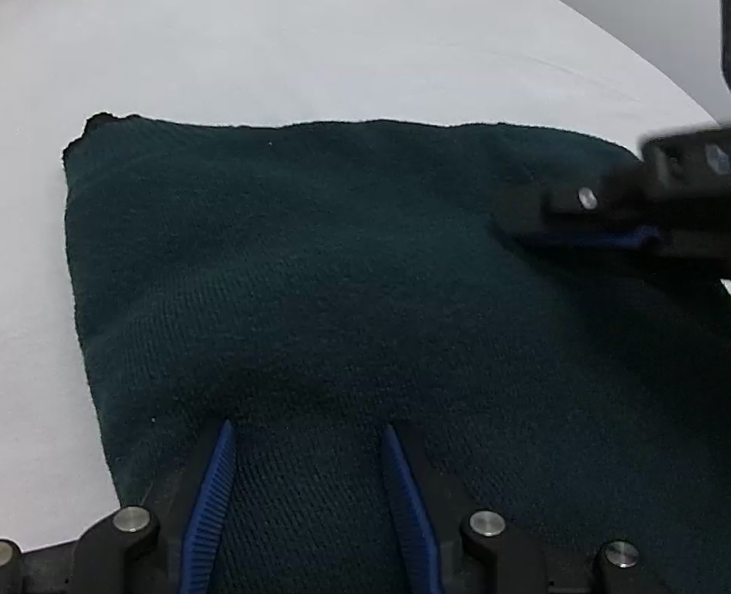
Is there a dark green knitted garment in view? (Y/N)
Y
